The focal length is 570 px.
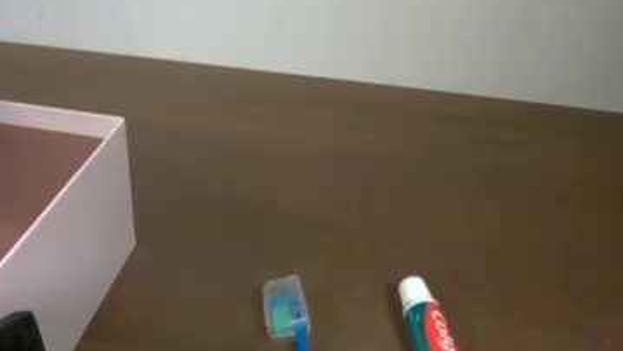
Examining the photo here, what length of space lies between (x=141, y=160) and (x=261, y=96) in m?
0.163

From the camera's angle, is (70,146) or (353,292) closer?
(70,146)

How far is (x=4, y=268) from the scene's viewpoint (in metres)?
0.215

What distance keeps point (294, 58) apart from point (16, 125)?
1.124 feet

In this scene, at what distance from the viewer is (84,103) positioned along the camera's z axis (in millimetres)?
525

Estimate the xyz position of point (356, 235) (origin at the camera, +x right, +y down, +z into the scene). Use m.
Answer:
(0.032, 0.041, 0.399)

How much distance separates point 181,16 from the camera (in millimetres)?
597

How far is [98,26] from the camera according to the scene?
0.612 m

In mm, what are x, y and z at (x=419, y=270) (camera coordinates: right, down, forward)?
(71, 62, 375)

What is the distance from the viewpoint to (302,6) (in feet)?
1.902

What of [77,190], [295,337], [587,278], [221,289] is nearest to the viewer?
[77,190]

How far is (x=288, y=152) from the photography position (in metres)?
0.486

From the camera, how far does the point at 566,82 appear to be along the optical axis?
60.3 centimetres

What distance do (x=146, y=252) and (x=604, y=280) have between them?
0.998 ft

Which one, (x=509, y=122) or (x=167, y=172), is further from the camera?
(x=509, y=122)

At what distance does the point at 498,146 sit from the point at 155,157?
1.024 feet

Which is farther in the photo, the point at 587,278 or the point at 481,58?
the point at 481,58

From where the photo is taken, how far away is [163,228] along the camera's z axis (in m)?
0.386

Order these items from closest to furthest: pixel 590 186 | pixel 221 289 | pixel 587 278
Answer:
pixel 221 289
pixel 587 278
pixel 590 186

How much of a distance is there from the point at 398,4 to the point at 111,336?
1.378 feet

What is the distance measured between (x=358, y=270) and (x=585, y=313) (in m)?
0.143

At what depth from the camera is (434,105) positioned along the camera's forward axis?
59.1cm

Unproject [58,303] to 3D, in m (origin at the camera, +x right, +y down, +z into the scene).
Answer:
(-0.118, 0.059, 0.267)
